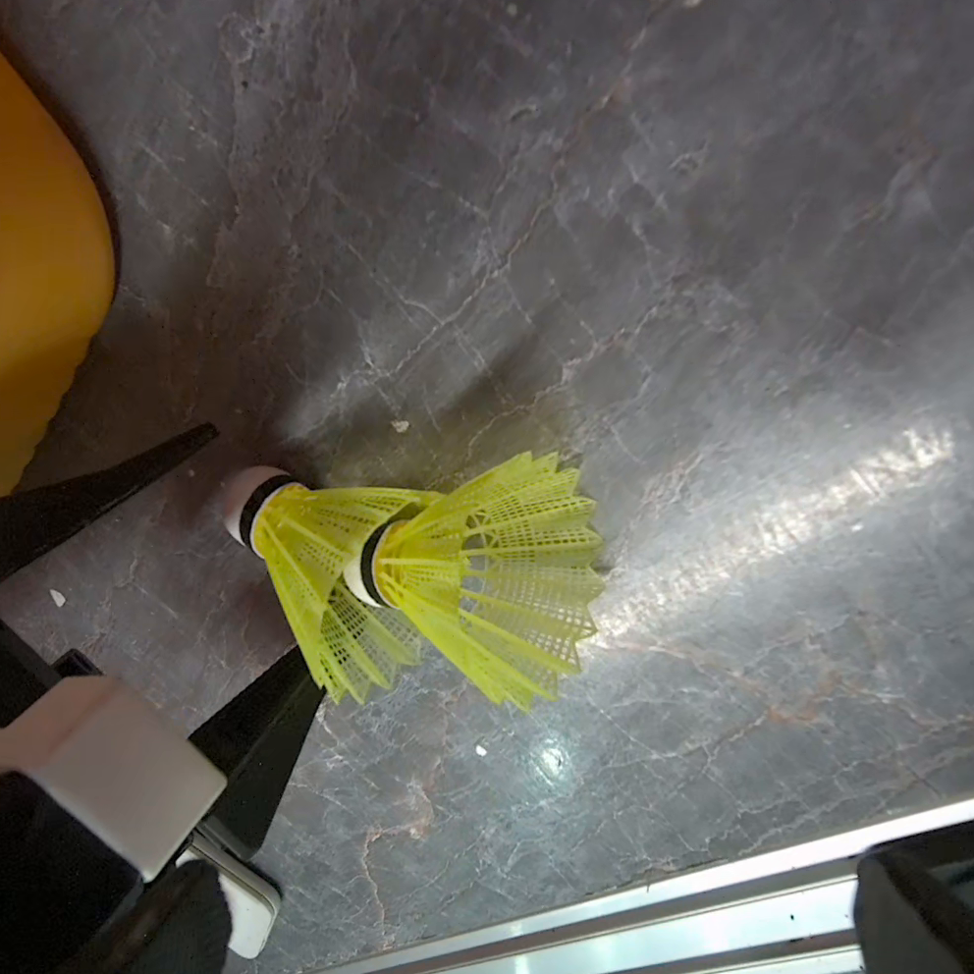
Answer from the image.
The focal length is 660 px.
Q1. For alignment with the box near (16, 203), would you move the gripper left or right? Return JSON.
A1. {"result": "left"}

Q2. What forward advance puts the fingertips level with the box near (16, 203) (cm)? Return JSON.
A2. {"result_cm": 12.9}

